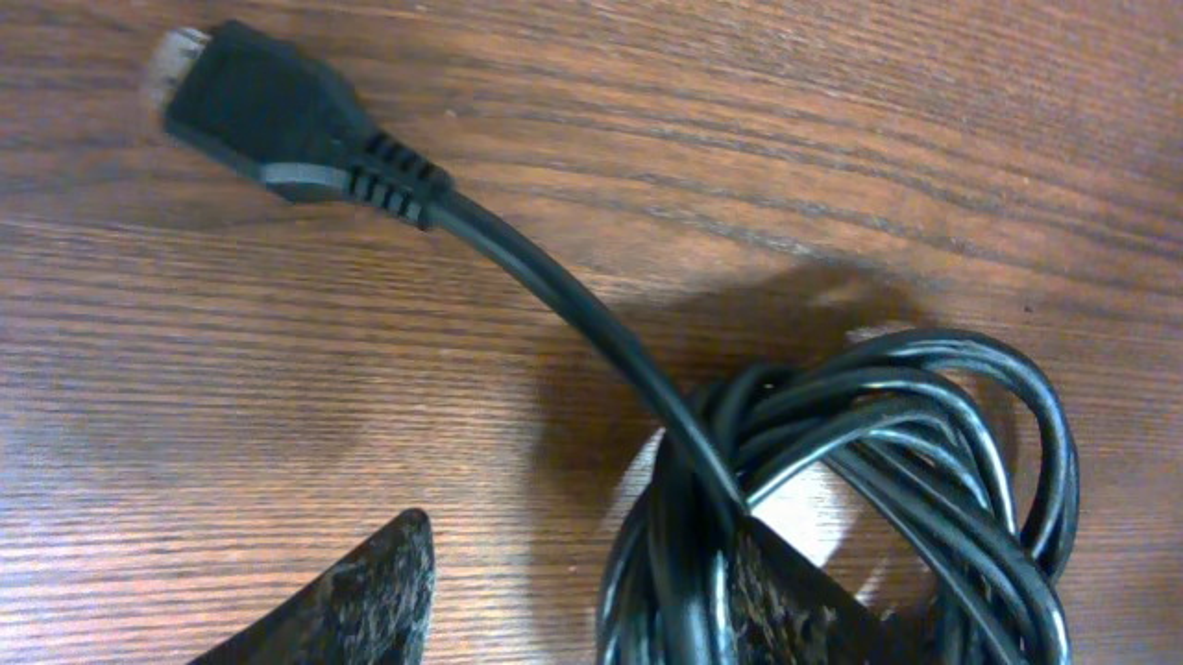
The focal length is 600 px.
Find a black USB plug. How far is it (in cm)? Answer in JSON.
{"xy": [261, 104], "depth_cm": 9.0}
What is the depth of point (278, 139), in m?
0.091
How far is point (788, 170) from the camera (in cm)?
13.2
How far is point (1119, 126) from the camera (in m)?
0.159
